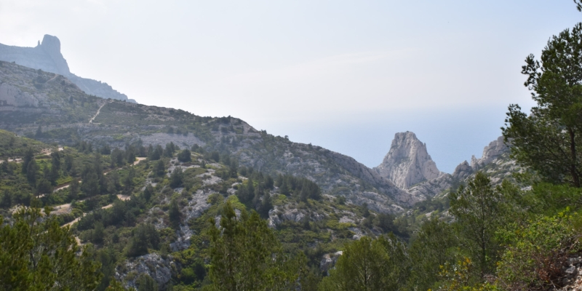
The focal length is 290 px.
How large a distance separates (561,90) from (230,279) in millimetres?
20364

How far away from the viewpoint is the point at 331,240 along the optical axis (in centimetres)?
5694

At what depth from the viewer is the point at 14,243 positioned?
12.6 m

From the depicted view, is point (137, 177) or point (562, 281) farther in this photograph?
point (137, 177)

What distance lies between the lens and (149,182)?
70.1 m

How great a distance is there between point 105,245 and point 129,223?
7.91 metres

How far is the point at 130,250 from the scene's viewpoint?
41.6 metres

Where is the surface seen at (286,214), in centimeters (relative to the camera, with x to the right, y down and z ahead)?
(-86, 1486, 6356)

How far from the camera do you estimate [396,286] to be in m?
23.7

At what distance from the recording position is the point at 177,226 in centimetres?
5238

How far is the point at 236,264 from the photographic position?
53.3ft

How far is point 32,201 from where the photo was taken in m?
16.6

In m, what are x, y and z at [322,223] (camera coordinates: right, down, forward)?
(6.85, 16.92, 63.62)

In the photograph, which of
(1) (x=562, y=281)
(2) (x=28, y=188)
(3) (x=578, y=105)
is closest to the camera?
(1) (x=562, y=281)

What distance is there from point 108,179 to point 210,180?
72.4 ft

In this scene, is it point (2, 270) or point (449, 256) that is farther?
point (449, 256)

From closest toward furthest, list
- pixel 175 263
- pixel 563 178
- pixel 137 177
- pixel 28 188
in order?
pixel 563 178, pixel 175 263, pixel 28 188, pixel 137 177

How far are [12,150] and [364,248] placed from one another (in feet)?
283

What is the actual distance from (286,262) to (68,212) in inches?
1820

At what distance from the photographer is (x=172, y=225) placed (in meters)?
52.4

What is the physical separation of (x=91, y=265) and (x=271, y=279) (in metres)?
10.7

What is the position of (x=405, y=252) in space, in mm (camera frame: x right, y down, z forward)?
(11930, 11096, 30625)

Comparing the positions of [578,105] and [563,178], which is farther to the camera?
[563,178]
